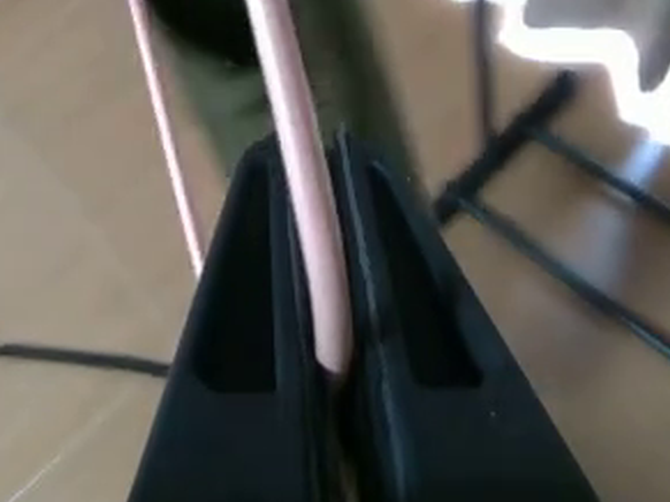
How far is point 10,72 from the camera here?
1520mm

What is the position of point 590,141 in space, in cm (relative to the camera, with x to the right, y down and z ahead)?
(37.4, -16.3, 113.7)

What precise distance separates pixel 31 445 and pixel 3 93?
0.75 m

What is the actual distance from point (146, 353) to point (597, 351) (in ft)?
2.22

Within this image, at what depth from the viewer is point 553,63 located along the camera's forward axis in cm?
118.7

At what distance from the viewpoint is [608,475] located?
99.8 centimetres

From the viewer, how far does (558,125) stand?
1.16 meters

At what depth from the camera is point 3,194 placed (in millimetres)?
1405

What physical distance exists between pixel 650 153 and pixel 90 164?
0.95 metres

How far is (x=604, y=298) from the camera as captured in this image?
1.06 m

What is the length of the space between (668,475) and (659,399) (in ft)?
0.30

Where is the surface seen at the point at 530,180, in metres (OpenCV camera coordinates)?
(0.289, -0.107, 1.149)

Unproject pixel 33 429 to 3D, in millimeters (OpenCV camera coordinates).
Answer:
(-495, 293, 1210)

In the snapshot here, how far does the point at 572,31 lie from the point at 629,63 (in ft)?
0.31

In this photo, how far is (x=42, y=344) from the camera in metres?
1.26

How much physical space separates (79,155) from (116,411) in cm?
50.8

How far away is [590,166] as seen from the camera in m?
1.11

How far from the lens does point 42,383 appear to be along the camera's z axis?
4.052ft
